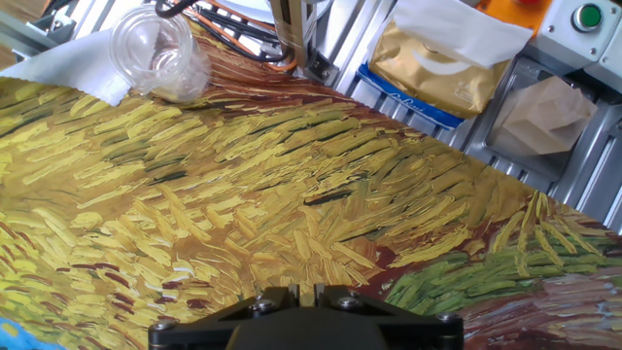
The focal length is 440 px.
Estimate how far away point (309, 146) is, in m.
0.548
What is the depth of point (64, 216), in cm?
54.2
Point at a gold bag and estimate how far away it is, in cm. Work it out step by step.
Position in the image: (454, 86)
Endpoints: (374, 52), (492, 93)
Size in the image = √((492 − 374)² + (93 − 52)²) = 125 px
Physical size ≈ 13.4 cm
Depth = focal length × physical size ÷ size in the image = 440 × 13.4 ÷ 125 = 47.2 cm
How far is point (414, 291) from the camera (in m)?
0.543
